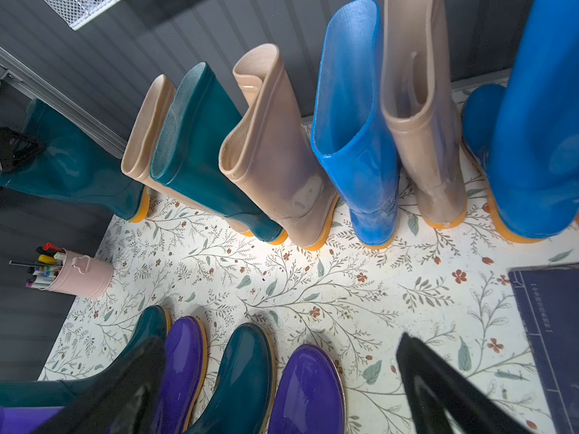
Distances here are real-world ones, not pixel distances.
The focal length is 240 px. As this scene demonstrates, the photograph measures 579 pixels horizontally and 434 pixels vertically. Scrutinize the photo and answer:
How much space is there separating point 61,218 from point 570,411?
41.54 inches

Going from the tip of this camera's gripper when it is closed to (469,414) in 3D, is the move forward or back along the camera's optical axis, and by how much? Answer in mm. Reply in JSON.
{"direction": "back", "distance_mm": 38}

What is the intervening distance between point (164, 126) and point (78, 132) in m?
0.385

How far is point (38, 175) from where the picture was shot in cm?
44.2

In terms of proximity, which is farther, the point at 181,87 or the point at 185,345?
the point at 185,345

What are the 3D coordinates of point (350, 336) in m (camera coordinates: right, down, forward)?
(0.089, 0.163, 0.362)

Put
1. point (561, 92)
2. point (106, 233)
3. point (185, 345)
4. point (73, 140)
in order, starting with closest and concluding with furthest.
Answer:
point (561, 92)
point (185, 345)
point (73, 140)
point (106, 233)

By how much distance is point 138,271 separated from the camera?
1.992ft

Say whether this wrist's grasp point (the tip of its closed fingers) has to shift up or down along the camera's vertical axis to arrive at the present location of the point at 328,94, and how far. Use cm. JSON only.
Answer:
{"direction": "up", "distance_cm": 14.8}

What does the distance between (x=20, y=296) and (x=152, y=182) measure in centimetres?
64.9

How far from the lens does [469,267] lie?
0.339 metres

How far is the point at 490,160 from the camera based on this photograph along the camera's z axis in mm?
303

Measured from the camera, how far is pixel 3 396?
0.930 ft

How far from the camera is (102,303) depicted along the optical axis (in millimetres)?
612

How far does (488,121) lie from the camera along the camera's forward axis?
36.0 centimetres

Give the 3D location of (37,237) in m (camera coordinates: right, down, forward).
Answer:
(-0.683, 0.052, 0.645)

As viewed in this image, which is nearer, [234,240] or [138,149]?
[138,149]

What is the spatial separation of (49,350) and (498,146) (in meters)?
1.066

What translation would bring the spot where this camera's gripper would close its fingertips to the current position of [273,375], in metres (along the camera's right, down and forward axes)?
(-0.024, 0.171, 0.271)

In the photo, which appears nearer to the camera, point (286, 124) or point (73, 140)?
point (286, 124)

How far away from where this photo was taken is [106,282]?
0.625 metres

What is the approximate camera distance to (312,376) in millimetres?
323

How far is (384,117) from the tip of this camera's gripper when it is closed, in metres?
0.153

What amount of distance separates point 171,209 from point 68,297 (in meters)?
0.408

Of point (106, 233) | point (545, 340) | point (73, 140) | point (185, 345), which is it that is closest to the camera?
point (545, 340)

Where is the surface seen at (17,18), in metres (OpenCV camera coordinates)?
(-0.582, -0.395, 0.499)

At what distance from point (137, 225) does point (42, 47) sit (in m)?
0.442
